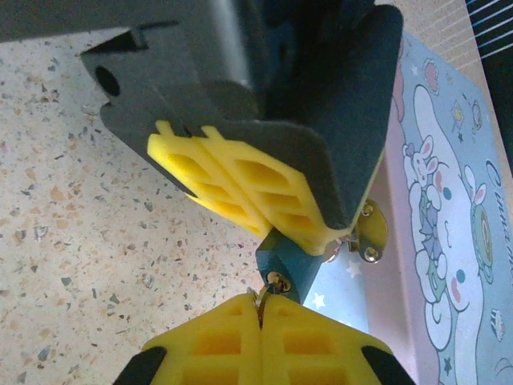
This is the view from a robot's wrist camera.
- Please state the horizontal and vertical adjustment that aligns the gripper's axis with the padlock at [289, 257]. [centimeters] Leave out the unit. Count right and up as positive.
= (0.8, 1.6)
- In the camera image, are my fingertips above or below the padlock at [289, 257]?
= below
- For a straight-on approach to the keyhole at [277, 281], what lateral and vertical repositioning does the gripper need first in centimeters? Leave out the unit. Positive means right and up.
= (0.5, 0.7)
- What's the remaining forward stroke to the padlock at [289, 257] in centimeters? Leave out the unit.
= 0.6
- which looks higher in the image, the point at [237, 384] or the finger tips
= the finger tips
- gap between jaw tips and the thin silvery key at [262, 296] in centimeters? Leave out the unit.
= 0.8
